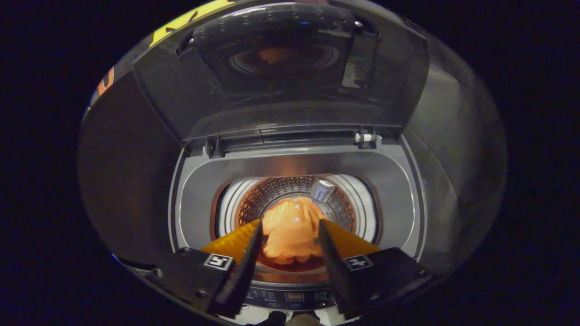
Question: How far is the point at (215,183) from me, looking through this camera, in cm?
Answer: 24.3 centimeters.

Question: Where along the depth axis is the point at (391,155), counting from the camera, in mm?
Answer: 218 millimeters.

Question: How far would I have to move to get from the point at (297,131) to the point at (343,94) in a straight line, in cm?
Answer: 9.6 centimeters.

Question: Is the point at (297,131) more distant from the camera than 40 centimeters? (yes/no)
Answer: No.

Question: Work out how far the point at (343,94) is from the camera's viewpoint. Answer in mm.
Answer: 176 millimeters.

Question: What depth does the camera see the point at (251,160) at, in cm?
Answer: 22.2 centimeters.

